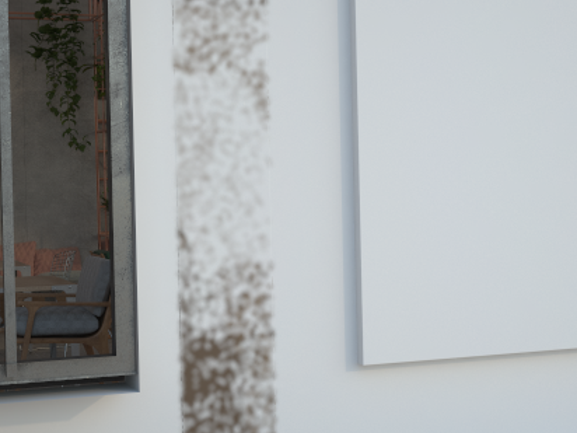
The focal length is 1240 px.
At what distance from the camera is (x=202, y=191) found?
5.42 metres

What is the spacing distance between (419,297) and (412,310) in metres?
0.07

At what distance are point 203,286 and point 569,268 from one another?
180 centimetres

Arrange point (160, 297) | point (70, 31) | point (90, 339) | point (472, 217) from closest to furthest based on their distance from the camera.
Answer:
point (160, 297), point (472, 217), point (90, 339), point (70, 31)

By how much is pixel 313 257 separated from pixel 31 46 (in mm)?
9662

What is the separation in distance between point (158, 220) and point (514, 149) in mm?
1723

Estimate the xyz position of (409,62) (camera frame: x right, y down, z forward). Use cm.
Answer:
(56, -71, 565)

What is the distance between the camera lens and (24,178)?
1497 cm

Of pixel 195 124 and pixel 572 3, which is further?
pixel 572 3

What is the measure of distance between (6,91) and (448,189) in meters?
2.06

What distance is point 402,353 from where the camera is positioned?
5660 mm

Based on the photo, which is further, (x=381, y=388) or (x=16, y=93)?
(x=16, y=93)

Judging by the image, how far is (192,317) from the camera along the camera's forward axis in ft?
17.8

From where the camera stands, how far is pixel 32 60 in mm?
14974

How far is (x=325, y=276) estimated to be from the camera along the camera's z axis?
561cm

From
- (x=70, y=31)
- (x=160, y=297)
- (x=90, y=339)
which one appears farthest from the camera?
(x=70, y=31)

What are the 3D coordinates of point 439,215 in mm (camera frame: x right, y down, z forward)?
(696, -6, 5708)

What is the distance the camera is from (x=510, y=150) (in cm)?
582

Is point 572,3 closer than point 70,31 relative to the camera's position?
Yes

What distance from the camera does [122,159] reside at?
5.05m

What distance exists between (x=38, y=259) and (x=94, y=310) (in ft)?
25.2

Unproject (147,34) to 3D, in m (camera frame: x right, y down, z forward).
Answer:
(-0.60, -0.78, 5.34)

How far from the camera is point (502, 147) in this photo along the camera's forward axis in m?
5.81
